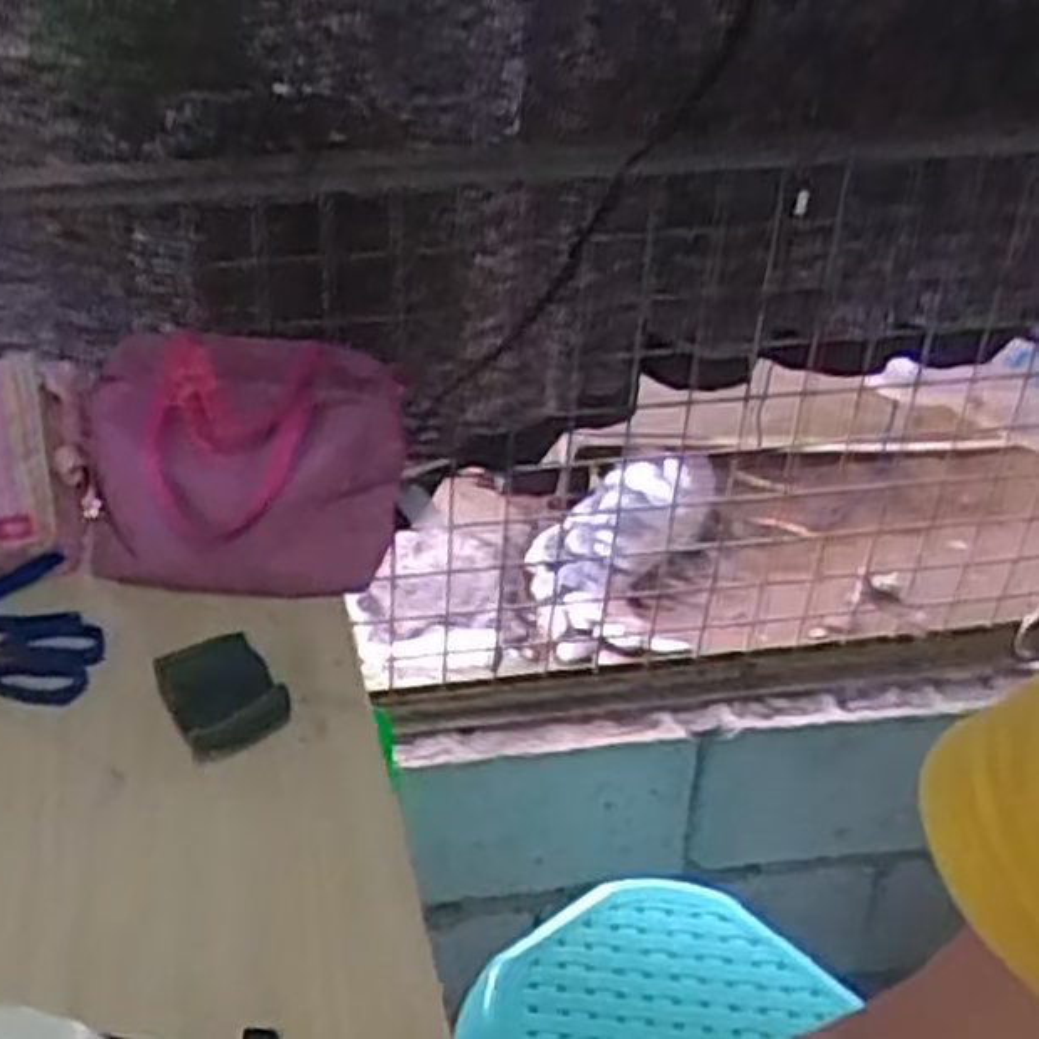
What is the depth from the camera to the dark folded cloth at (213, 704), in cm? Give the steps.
Opposite edges: (197, 642), (250, 747)
Actual size parallel to the image plane ~ 8.0 cm
Size in pixels = sqrt((250 - 197)**2 + (747 - 642)**2) = 118 px
Focal length ~ 1240 px
Distance = focal length * actual size / size in pixels = 1240 * 8.0 / 118 = 84.1 cm
